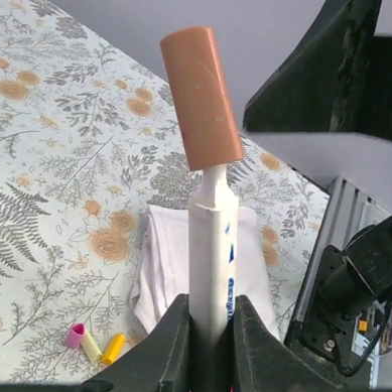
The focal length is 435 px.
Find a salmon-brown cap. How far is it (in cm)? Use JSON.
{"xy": [201, 98], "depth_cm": 9.5}
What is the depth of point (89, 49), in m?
0.709
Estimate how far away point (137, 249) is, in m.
0.508
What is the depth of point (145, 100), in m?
0.694
